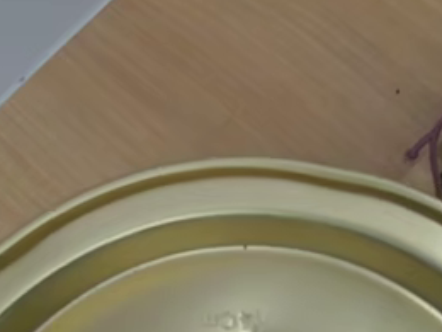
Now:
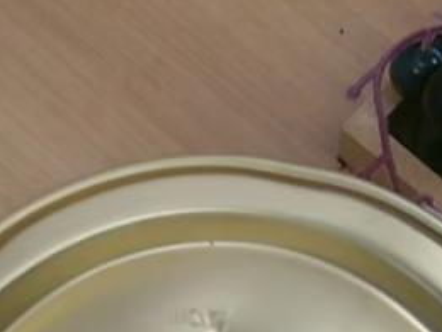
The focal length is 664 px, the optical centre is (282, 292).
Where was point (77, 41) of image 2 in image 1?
[153, 101]
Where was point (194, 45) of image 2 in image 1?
[260, 104]
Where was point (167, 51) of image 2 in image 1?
[235, 110]
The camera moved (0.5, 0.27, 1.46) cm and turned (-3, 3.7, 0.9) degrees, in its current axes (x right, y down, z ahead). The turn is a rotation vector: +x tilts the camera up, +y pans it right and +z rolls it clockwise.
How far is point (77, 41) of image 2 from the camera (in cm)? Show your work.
Same point in image 1: (153, 101)
Lens distortion: small
Without the rotation = (153, 101) rotated by (3, -3.7, -0.9) degrees = (102, 62)
Shift in x = 102 − 77 = 25 px
Pixels from centre = 102 − 282 = -180 px
Depth = (focal length × move right − pixels from centre × move ahead) ÷ shift = (664 × 0.5 − (-180) × 1.46) ÷ 25 = (332 − (-262.8)) ÷ 25 = 594.8 ÷ 25 = 23.8 cm
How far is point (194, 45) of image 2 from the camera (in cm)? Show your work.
Same point in image 1: (260, 104)
Lens distortion: small
Without the rotation = (260, 104) rotated by (3, -3.7, -0.9) degrees = (213, 66)
Shift in y = 66 − 45 = 21 px
Pixels from centre = 66 − 292 = -226 px
Depth = (focal length × move down − pixels from centre × move ahead) ÷ shift = (664 × 0.27 − (-226) × 1.46) ÷ 21 = (179.28 − (-329.96)) ÷ 21 = 509.24 ÷ 21 = 24.2 cm
